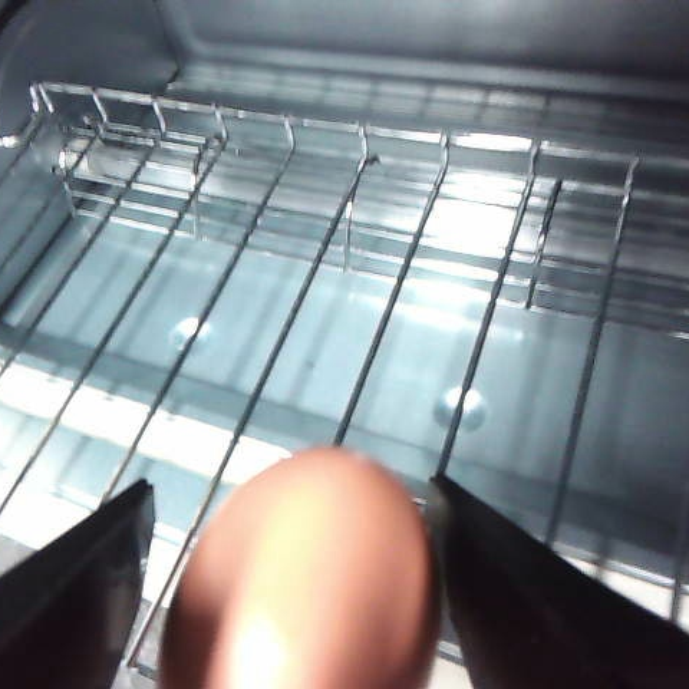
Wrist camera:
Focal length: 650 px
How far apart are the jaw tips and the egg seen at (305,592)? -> Around 3.2 centimeters, I'd say.
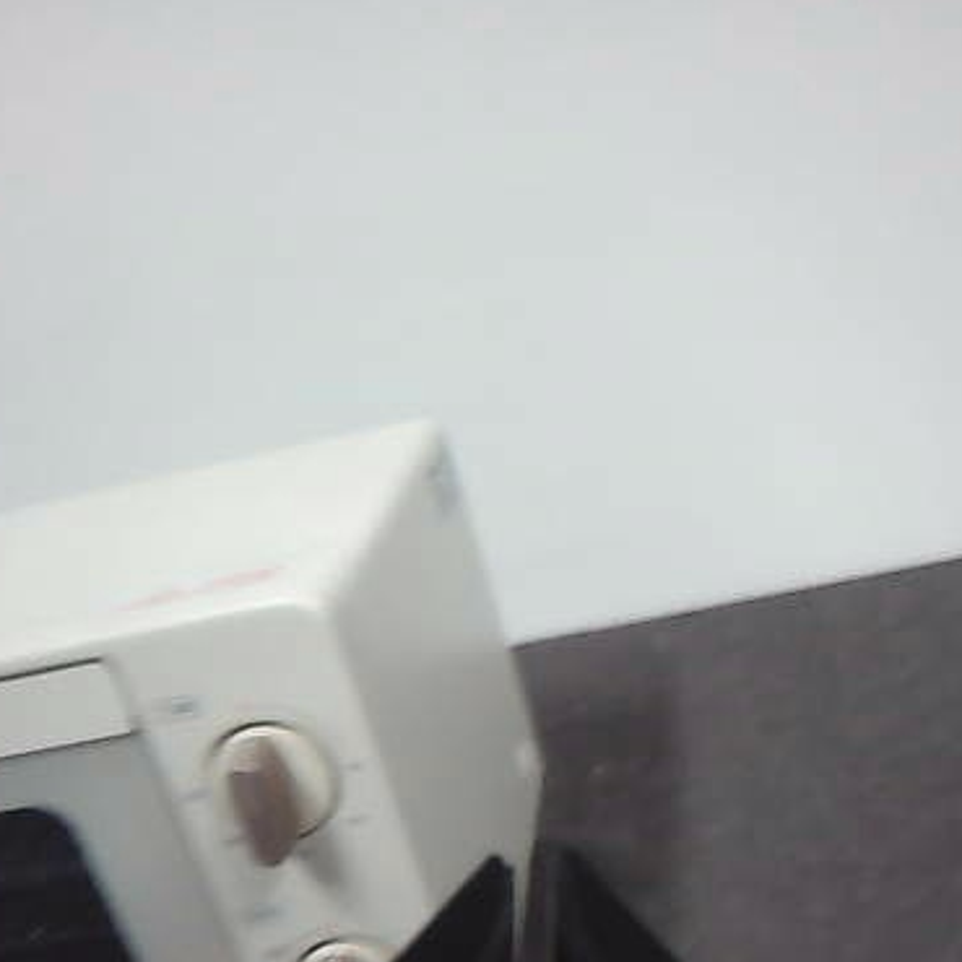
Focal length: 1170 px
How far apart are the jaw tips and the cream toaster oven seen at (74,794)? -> Around 25.5 centimeters, I'd say.
